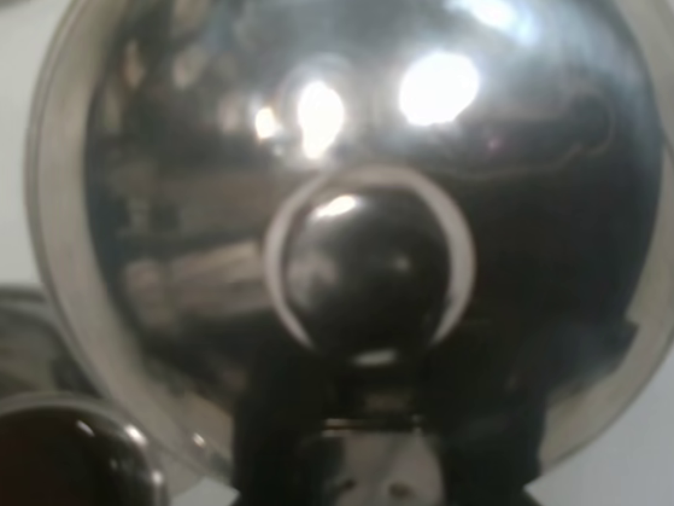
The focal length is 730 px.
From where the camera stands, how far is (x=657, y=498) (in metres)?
0.299

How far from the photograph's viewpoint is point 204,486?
230 mm

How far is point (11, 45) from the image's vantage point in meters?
0.183

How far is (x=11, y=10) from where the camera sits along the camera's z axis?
7.19 inches

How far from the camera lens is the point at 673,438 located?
29.6cm

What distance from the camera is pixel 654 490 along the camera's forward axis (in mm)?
300

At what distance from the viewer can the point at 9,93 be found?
0.184 m
